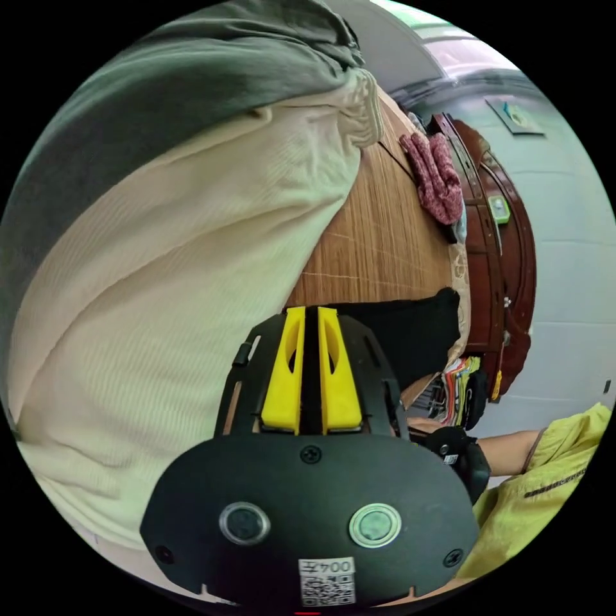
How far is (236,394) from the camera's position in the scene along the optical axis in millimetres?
68

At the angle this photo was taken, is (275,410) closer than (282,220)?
Yes

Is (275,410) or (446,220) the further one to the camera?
(446,220)

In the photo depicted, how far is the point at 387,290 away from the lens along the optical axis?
0.309 metres

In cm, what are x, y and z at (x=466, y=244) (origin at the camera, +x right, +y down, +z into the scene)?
(92.1, -41.0, 78.4)

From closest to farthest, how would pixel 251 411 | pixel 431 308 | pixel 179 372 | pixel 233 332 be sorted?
pixel 251 411 < pixel 179 372 < pixel 233 332 < pixel 431 308

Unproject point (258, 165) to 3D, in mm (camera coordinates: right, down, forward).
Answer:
(-38, -108, 103)

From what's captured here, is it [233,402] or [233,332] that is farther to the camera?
[233,332]

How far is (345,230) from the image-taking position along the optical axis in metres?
0.237

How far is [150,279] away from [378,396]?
0.140 m

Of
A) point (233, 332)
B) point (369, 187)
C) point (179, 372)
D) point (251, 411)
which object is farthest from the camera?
point (369, 187)

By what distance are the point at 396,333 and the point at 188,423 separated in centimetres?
32.1

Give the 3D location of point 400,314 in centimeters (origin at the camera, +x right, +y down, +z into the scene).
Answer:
(16.7, 0.1, 31.1)

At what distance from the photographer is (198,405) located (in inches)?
4.32

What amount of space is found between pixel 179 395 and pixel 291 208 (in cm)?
18.1

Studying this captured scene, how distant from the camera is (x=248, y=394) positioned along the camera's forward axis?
68 millimetres

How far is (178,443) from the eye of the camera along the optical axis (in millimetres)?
92

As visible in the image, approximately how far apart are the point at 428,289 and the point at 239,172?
1.839 ft

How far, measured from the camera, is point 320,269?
8.25 inches

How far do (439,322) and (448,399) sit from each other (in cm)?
61.3

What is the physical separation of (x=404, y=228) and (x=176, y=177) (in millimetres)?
447

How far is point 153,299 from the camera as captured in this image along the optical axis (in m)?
0.090

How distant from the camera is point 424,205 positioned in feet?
1.538
